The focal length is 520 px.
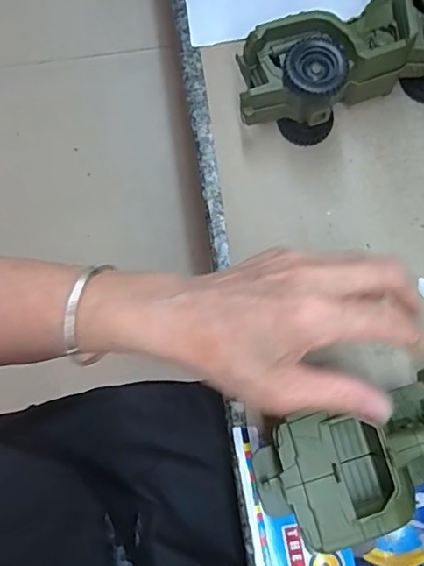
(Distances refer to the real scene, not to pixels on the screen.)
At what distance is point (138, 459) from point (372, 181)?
314 mm

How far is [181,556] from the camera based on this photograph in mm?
454

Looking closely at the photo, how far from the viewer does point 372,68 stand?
37.2cm

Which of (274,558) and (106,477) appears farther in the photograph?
(106,477)

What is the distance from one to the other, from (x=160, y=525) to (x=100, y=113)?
1051mm

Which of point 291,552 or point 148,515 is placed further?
point 148,515

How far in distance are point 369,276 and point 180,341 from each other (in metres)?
0.102

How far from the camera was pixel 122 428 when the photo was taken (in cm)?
48.6

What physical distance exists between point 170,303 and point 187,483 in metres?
0.261

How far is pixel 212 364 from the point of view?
0.872 feet

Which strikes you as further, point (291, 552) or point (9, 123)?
point (9, 123)

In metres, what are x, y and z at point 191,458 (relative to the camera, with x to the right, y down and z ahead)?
(-0.017, 0.159, 0.487)

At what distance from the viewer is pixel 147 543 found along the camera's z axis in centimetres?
45.5

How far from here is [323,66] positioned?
1.165 feet

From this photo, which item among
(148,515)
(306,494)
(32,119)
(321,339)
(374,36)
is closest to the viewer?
(321,339)

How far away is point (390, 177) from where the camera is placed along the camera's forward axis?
408 millimetres

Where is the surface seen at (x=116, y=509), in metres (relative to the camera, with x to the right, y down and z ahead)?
(-0.079, 0.192, 0.463)

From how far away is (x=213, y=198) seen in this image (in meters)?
0.413

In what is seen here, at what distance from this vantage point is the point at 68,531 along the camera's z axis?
0.982 feet

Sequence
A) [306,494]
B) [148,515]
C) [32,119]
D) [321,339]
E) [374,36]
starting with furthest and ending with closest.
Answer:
1. [32,119]
2. [148,515]
3. [374,36]
4. [306,494]
5. [321,339]

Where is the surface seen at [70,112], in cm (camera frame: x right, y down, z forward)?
(-33.7, -41.2, 128.3)

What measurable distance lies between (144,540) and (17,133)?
3.609ft

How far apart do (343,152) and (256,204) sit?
0.278ft
